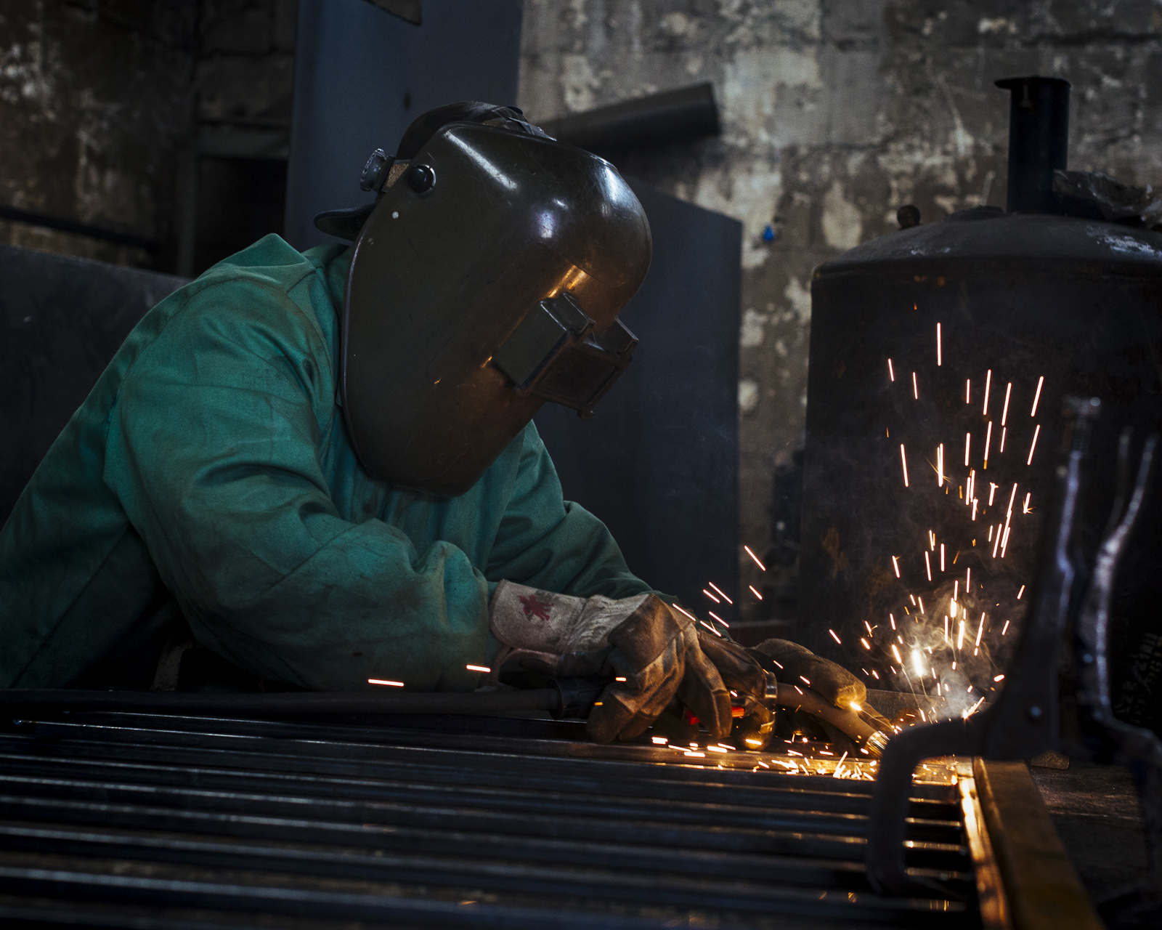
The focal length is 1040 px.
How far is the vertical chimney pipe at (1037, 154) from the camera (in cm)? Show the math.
Endpoints: (1034, 76), (1029, 213)
Actual size ≈ 36.1 cm
Size in the image = √((1034 − 1029)² + (213 − 76)²) = 137 px
Distance from the camera = focal length × actual size ÷ size in the image = 1040 × 36.1 ÷ 137 = 274.0 cm
